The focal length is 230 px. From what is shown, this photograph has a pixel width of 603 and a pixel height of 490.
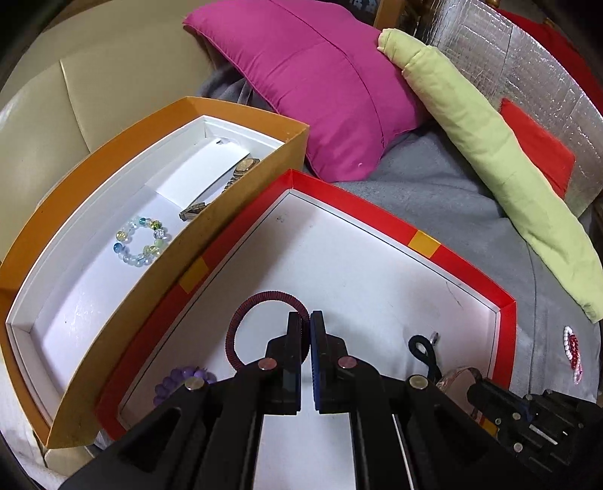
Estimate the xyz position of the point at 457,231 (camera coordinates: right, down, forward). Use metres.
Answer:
(0.190, -0.032, 0.233)

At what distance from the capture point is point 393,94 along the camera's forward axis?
0.815 feet

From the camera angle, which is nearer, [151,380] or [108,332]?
[108,332]

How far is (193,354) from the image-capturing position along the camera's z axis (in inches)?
5.36

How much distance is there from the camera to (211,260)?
158 millimetres

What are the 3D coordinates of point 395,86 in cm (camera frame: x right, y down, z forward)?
(13.6, -24.9, 24.6)

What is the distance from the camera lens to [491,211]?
0.913 feet

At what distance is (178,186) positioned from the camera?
0.672 feet

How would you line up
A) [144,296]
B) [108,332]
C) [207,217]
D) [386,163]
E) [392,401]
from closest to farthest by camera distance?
1. [392,401]
2. [108,332]
3. [144,296]
4. [207,217]
5. [386,163]

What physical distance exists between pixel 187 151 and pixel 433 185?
316mm

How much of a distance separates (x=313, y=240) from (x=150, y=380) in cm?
17.0

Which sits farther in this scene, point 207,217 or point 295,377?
point 207,217

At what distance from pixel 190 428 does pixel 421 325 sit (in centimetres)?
17.1

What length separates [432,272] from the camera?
0.621 ft

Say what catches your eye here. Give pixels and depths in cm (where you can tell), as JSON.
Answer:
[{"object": "watch", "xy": [241, 170]}, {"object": "magenta cushion", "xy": [319, 83], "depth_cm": 20.7}, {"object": "dark red band", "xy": [259, 300]}, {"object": "red box", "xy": [426, 242], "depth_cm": 17.7}, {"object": "lime green roll", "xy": [490, 158]}, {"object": "glass bead bracelet", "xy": [141, 242]}]

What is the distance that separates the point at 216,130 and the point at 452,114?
322mm

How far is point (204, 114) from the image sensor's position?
240 millimetres

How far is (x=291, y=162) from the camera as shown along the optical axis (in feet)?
0.671
